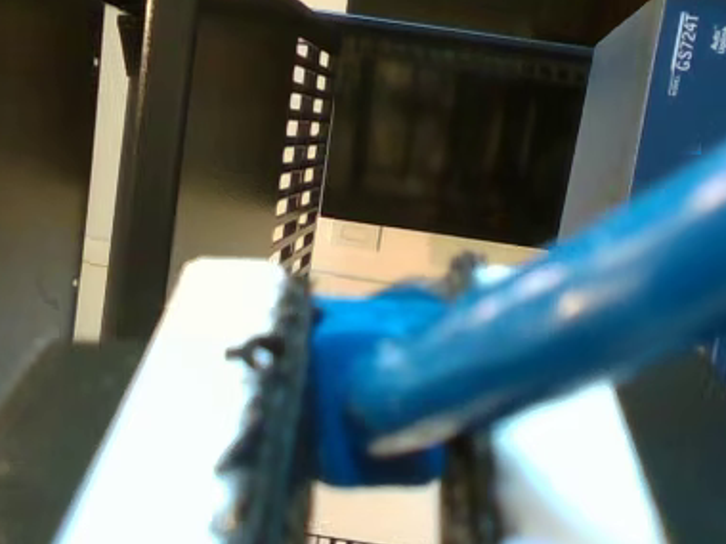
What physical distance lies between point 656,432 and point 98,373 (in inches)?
1.63

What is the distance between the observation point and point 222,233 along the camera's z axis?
0.498 metres

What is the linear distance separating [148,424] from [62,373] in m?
0.010

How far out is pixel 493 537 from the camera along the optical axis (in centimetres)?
7.2

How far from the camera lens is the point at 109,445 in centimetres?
8.0

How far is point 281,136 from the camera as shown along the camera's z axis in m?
0.597

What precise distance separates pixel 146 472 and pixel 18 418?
0.011 meters

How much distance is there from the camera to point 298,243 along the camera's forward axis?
0.692m

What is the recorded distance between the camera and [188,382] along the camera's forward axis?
0.088 metres

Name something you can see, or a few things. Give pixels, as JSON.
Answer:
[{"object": "black rack", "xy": [167, 136]}, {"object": "blue switch", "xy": [704, 79]}]

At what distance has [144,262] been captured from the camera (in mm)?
422

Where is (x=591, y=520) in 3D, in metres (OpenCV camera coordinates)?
(0.014, 0.016, 0.073)

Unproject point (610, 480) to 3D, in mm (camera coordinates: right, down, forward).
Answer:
(16, 14, 77)

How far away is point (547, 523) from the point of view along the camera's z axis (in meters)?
0.073
